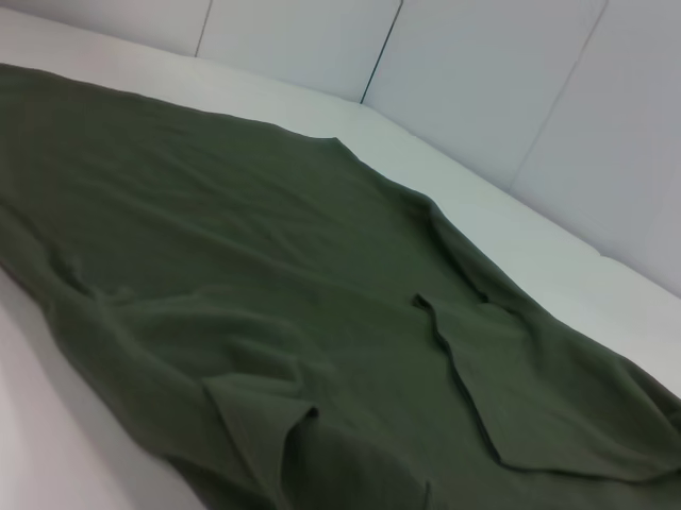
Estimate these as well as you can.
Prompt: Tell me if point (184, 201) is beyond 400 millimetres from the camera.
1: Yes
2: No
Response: 1: Yes

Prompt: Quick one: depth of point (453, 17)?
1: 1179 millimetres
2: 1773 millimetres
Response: 1: 1179 millimetres

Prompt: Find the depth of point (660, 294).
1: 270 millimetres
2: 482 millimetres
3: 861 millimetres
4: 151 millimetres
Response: 3: 861 millimetres

